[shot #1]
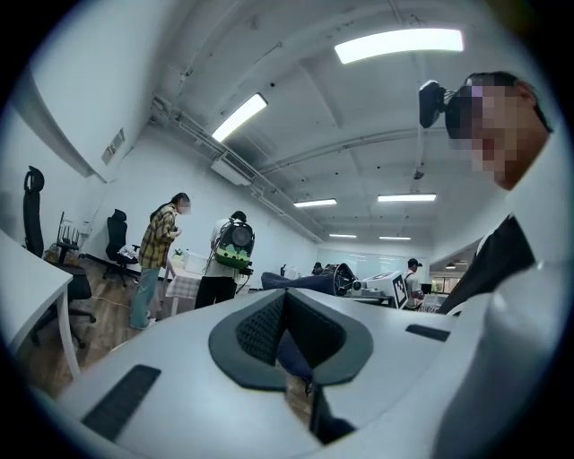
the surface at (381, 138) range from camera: 5.9ft
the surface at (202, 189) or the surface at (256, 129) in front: the surface at (256, 129)
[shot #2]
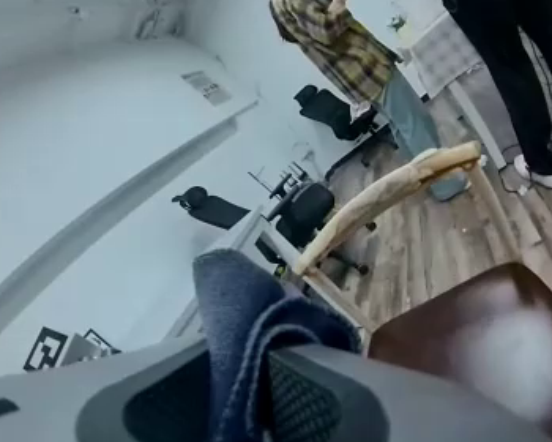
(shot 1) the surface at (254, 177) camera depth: 10.3ft
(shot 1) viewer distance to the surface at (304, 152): 8.8ft
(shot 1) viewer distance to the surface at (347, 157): 8.4ft
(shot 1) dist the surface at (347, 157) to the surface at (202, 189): 10.9ft
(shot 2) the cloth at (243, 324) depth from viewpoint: 0.3ft
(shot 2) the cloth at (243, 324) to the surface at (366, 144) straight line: 10.2ft
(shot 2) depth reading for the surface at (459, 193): 3.8ft
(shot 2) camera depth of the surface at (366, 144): 9.2ft
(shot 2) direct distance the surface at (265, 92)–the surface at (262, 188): 4.8ft
